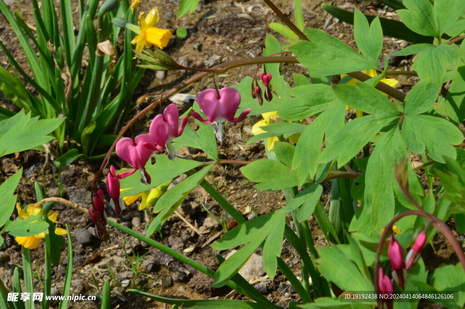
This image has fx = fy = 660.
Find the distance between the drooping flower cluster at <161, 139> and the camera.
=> Roughly 29.0 centimeters
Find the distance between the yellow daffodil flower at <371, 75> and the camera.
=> Roughly 37.6 centimeters
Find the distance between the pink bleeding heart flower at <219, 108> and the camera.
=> Roughly 29.4 centimeters
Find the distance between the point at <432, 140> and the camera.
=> Roughly 27.8 centimeters
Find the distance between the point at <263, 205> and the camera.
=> Roughly 43.9 centimeters
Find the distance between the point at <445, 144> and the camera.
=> Roughly 27.5 centimeters
